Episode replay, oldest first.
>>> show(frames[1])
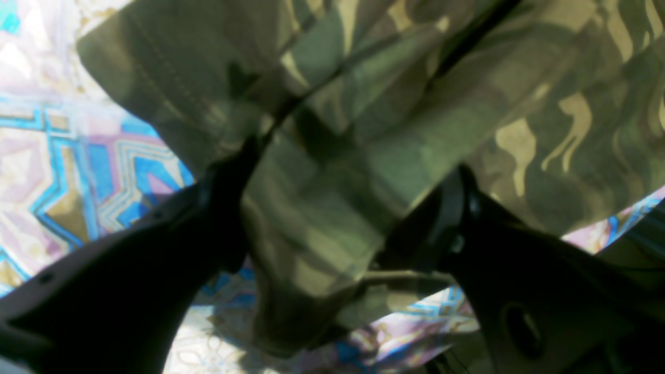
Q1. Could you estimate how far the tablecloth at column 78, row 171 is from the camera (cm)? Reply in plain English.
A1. Looks like 9.2 cm.

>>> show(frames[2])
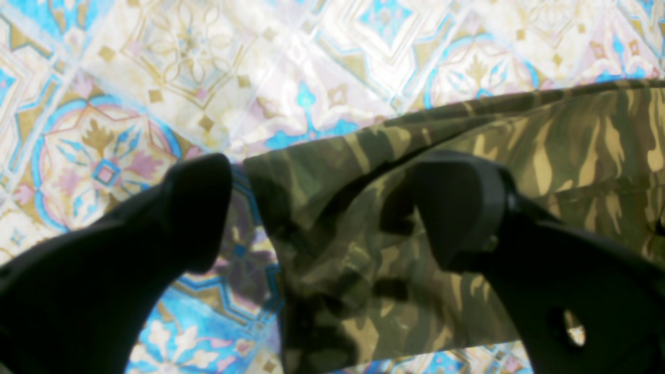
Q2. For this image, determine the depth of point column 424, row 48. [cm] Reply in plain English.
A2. Maybe 18.4 cm.

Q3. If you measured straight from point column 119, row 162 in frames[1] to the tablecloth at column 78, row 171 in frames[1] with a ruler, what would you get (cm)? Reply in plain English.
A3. About 1.4 cm.

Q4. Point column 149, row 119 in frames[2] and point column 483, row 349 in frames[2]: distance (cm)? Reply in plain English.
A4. They're about 28.3 cm apart.

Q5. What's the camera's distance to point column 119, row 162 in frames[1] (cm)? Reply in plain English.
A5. It's about 9.2 cm away.

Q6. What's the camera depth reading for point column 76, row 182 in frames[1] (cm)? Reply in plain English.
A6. Somewhere near 9.3 cm.

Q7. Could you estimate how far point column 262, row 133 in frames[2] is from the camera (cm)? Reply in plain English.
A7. Roughly 17.4 cm from the viewpoint.

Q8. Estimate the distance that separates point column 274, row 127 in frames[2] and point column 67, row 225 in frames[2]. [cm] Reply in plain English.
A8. I'd say 13.2 cm.

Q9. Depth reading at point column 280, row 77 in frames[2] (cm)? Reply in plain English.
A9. 17.2 cm or so.

